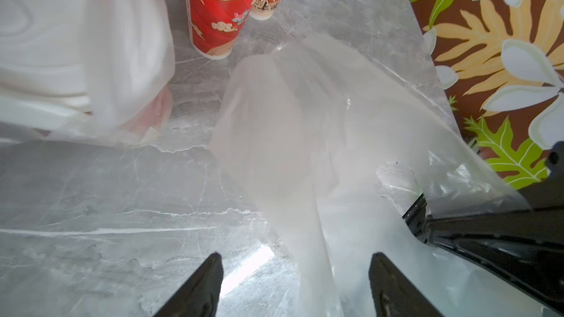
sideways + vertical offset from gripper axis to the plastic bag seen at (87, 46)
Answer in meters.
In the end effector's frame, pointing the fingers straight at the plastic bag seen at (87, 46) calls for a shift of 0.097 meters to the left and 0.084 meters up.
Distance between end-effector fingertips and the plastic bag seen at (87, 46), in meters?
About 0.135 meters from the plastic bag seen at (87, 46).
